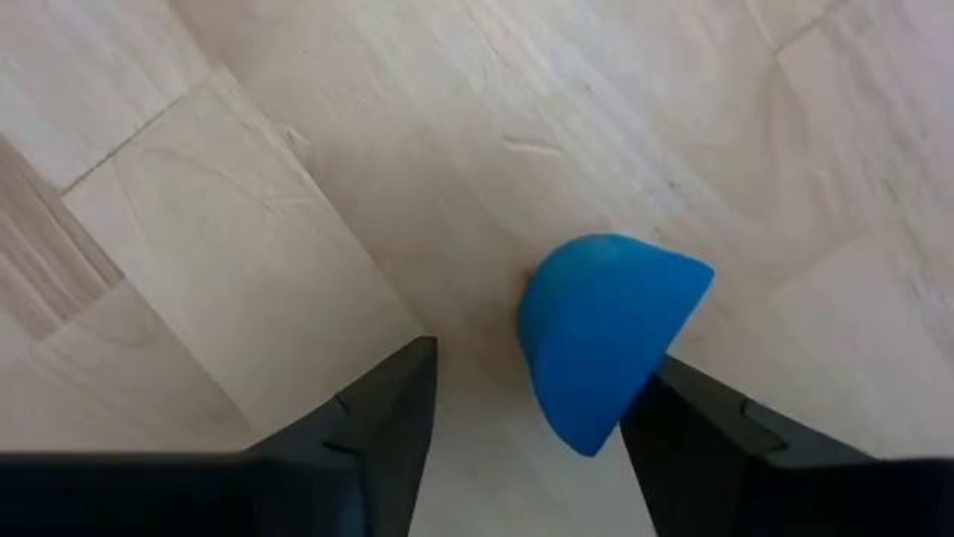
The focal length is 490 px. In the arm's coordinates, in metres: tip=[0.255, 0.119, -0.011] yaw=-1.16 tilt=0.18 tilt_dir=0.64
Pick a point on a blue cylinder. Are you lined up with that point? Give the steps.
Blue cylinder: pixel (605, 336)
Going straight down, the gripper lands at: (527, 355)
Offset right in the image: about 0.011 m
Offset up in the image: about 0.013 m
Image right, in the arm's axes = (cos(yaw), sin(yaw)) = (cos(-1.16), sin(-1.16)) = (0.399, -0.917)
Image up, in the arm's axes = (-sin(yaw), cos(yaw)) = (0.917, 0.399)
Move = offset right * image right + offset up * image up = 0.011 * (0.399, -0.917) + 0.013 * (0.917, 0.399) = (0.016, -0.005) m
Target = tip + move = (0.255, 0.119) + (0.016, -0.005) = (0.271, 0.114) m
Length of the move = sqrt(0.016^2 + (-0.005)^2) = 0.017 m
Lined up (within 0.02 m)? 0.017 < 0.02, so yes
